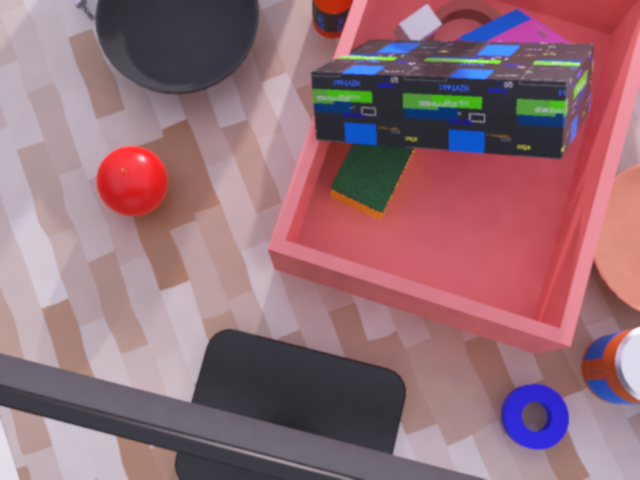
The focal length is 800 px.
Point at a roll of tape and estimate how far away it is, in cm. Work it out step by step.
Location: (551, 407)
Edge pixels: (501, 417), (568, 417)
Size in the image = 568 − 501 = 67 px
Physical size ≈ 7.0 cm
Distance from the camera = focal length × physical size / size in the image = 800 × 7.0 / 67 = 83.6 cm
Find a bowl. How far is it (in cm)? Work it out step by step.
Location: (176, 40)
Edge pixels: (101, 47), (251, 47)
Size in the image = 251 − 101 = 150 px
Physical size ≈ 16.4 cm
Distance from the camera = focal length × physical size / size in the image = 800 × 16.4 / 150 = 87.5 cm
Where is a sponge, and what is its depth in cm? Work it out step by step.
Location: (370, 177)
Edge pixels: (344, 159), (397, 184)
Size in the image = √((397 − 344)² + (184 − 159)²) = 59 px
Physical size ≈ 6.4 cm
Distance from the camera = focal length × physical size / size in the image = 800 × 6.4 / 59 = 86.8 cm
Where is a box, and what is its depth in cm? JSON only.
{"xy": [456, 96], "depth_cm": 70.0}
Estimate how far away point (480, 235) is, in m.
0.891
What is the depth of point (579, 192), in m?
0.848
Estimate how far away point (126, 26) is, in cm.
92.1
